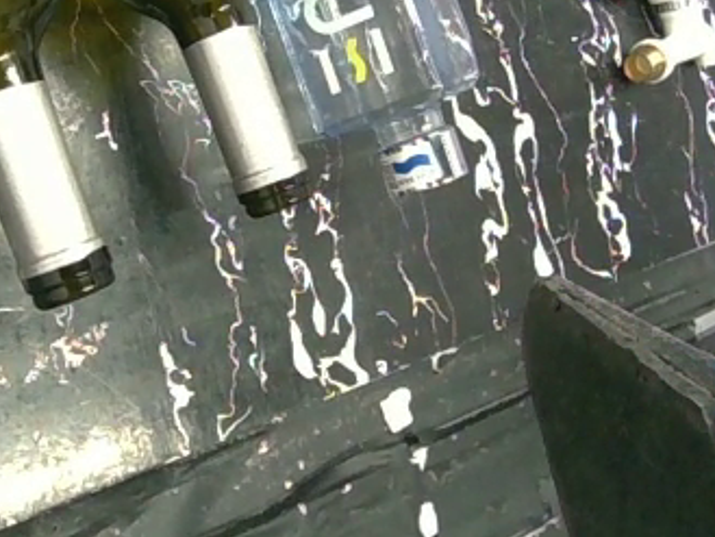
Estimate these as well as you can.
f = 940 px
Q: So how far away from us is the surface at [700, 331] in this picture?
A: From the lens, the surface at [700, 331] is about 25 inches away.
Q: How far back from the lens is the surface at [457, 88]?
A: In this image, the depth of the surface at [457, 88] is roughly 15 inches.
Q: The surface at [109, 57] and the surface at [620, 116]: which one is nearer to the camera?
A: In this photo, of the surface at [109, 57] and the surface at [620, 116], the one closer to the camera is the surface at [109, 57].
